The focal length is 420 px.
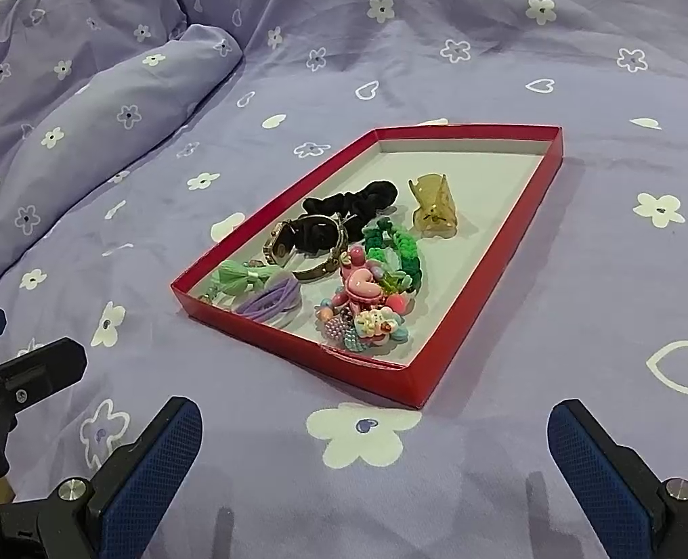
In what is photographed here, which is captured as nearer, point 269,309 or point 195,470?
point 195,470

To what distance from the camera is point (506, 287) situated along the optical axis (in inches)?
8.87

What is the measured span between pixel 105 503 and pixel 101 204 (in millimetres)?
598

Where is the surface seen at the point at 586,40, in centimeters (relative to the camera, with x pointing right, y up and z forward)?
(31.4, 31.8, 41.3)

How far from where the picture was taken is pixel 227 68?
29.11 inches

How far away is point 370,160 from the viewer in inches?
17.17

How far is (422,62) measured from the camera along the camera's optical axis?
1.698ft

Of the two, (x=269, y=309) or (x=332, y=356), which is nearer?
(x=332, y=356)

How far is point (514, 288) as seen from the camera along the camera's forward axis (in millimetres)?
222

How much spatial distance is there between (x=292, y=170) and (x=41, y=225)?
426 millimetres

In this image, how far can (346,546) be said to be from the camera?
0.394 ft

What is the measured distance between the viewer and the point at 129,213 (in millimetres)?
487

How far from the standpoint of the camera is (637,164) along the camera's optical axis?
282mm

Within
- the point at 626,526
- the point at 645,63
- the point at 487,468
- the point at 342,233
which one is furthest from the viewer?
the point at 645,63

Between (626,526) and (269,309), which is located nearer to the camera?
(626,526)

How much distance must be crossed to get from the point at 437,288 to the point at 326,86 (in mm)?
469

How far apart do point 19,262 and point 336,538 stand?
0.615 m

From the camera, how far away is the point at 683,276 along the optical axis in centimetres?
18.8

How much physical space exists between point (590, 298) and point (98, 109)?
29.22 inches

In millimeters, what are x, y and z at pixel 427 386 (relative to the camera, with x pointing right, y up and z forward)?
(37, -47, 177)

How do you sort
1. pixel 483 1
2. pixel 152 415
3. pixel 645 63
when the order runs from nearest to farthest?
pixel 152 415, pixel 645 63, pixel 483 1

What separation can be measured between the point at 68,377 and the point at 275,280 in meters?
0.157

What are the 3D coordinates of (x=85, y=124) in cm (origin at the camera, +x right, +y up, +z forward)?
(-43.8, 25.8, 56.6)
